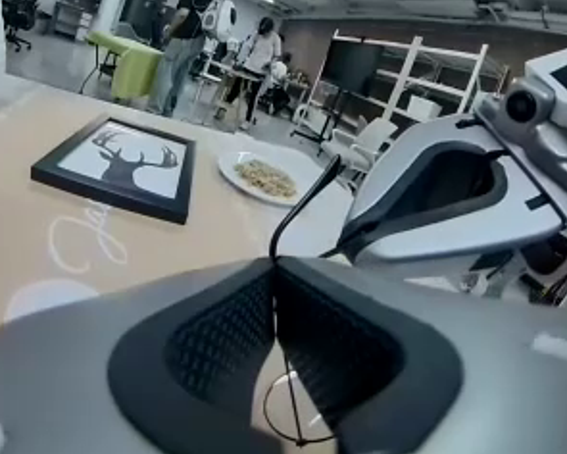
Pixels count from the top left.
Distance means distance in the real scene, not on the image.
Operator: Measure how far the spot at pixel (250, 237) and the spot at pixel (296, 64) are from each other.
Robot: 490 centimeters
Operator: Where along the depth axis is the spot at pixel (300, 45), counting from the camera?
Robot: 422 centimeters
Operator: Find the depth of the spot at pixel (287, 116).
Robot: 454 centimeters
Operator: Quick one: the spot at pixel (296, 64) or the spot at pixel (250, 237), which is farther out from the camera?
Robot: The spot at pixel (296, 64)
Operator: Need depth of the spot at pixel (210, 160) from the camera.
Robot: 42 centimeters
Operator: the depth at the spot at pixel (464, 41)?
Robot: 297 centimeters
Operator: Give me the range from the camera to the spot at pixel (493, 260).
Robot: 13 centimeters
Operator: What's the length of the vector from the spot at pixel (493, 260) to the spot at pixel (287, 116)?
Robot: 477 centimeters
